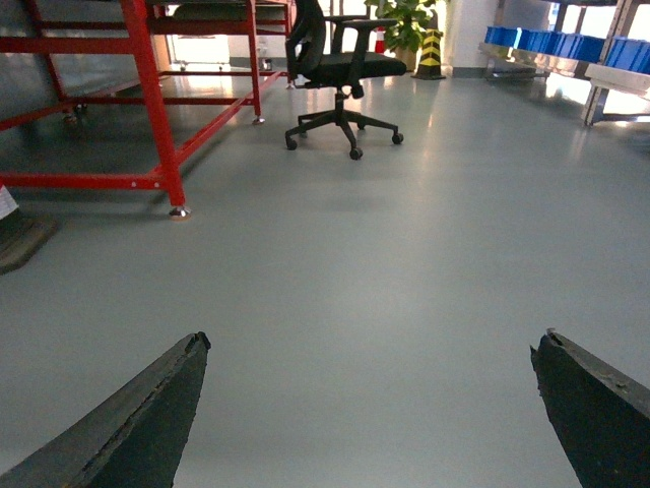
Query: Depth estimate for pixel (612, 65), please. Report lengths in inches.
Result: 87.3
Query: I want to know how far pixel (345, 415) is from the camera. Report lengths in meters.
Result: 0.767
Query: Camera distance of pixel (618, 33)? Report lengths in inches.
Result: 91.4
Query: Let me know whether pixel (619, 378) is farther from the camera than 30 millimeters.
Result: Yes.
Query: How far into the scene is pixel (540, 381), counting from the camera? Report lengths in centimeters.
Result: 9.8
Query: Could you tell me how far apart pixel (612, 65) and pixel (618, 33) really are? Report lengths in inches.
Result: 10.8
